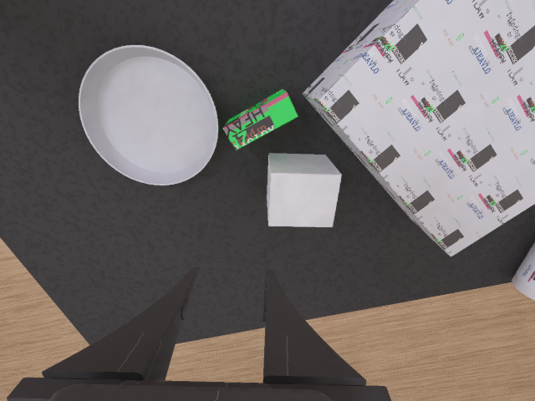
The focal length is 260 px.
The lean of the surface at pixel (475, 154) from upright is 90°.
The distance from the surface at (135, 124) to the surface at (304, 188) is 20.2 centimetres.
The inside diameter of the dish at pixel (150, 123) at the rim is 13.8 centimetres.
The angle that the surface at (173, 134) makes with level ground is 0°.
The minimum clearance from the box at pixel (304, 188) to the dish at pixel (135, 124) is 6.0 centimetres.
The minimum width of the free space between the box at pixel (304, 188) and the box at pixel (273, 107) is 3.1 centimetres.
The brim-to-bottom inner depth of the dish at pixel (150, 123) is 1.9 centimetres.
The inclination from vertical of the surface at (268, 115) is 90°.
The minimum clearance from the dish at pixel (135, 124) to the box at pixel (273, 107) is 0.9 centimetres.
